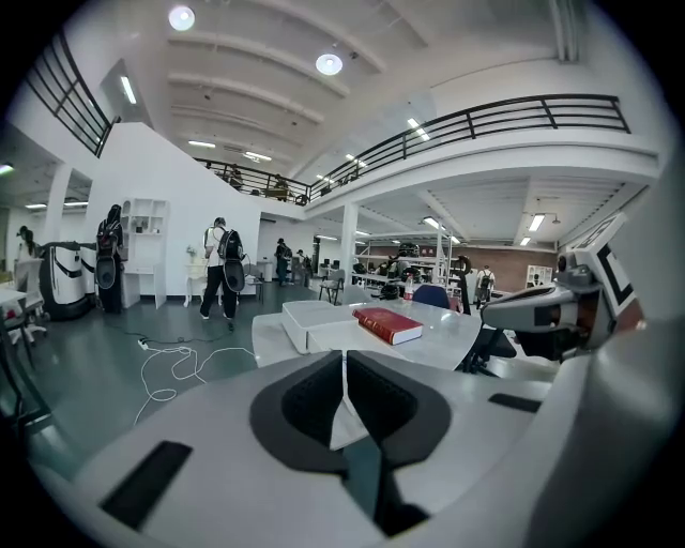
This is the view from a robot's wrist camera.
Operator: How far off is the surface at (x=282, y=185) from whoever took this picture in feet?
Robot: 15.2 feet
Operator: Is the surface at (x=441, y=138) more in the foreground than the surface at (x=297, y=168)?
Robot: Yep
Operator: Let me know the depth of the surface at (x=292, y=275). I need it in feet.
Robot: 17.7 feet
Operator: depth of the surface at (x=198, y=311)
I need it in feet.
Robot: 6.8 feet
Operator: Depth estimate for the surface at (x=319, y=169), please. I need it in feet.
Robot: 15.9 feet
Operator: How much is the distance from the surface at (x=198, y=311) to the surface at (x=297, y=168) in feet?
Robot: 18.2 feet
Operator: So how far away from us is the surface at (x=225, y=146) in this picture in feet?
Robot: 12.5 feet
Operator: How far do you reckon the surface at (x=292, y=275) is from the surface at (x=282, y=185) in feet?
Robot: 9.8 feet
